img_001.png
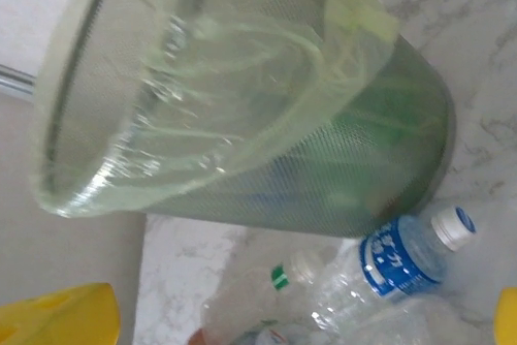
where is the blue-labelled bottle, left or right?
Right

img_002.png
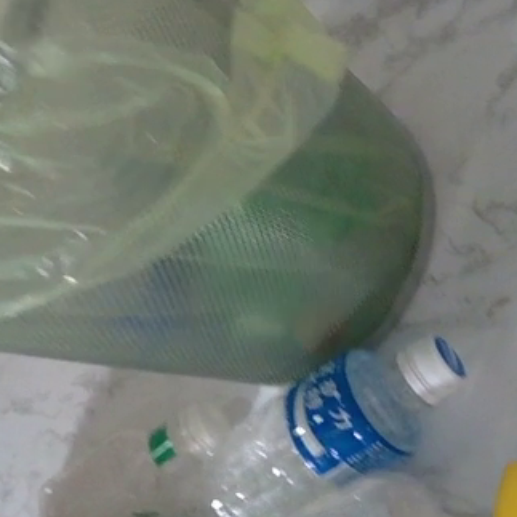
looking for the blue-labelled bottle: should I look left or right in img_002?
Right

